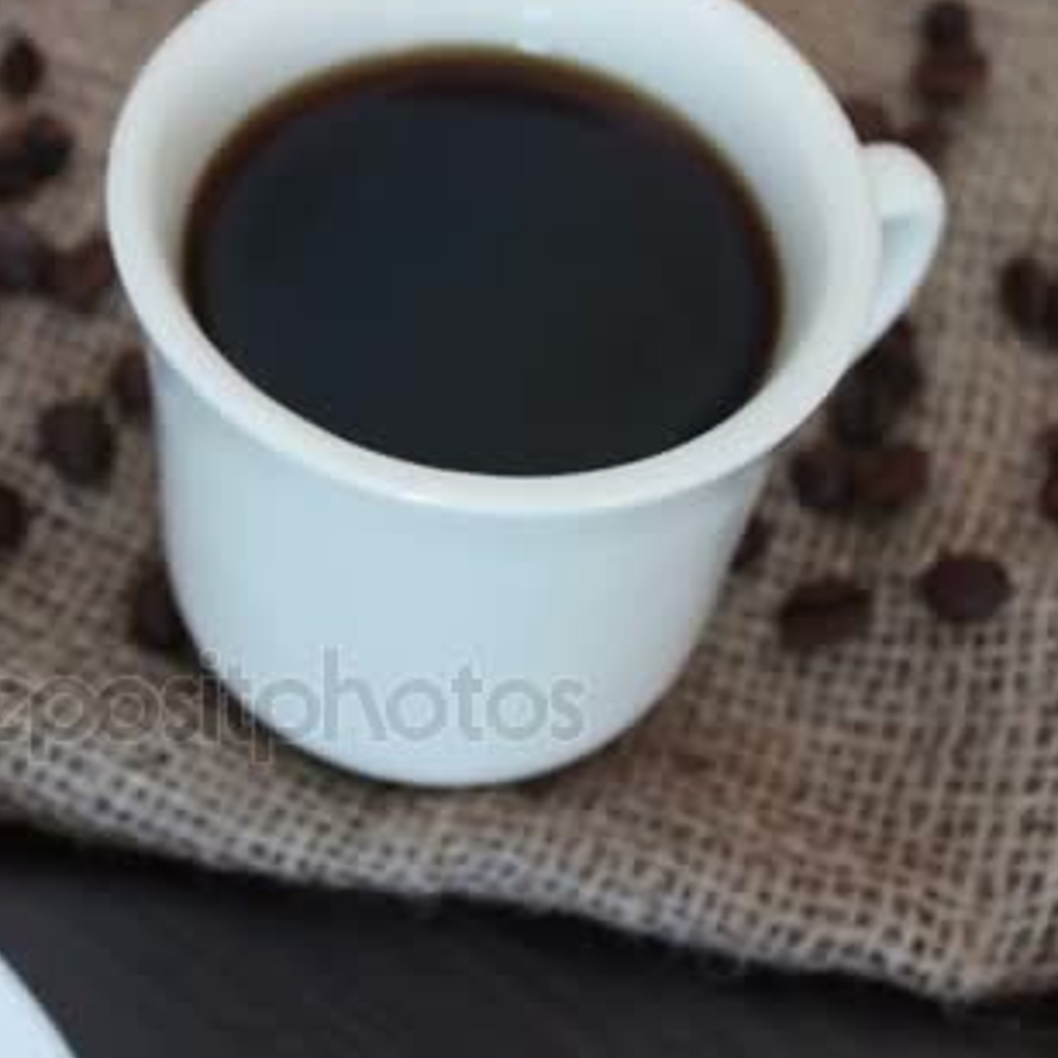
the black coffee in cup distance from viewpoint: 37.3 cm
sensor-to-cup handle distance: 36.7 cm
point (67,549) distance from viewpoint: 42.8 cm
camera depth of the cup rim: 33.8 cm
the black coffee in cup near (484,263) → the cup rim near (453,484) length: 4.3 cm
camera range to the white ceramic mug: 34.9 cm
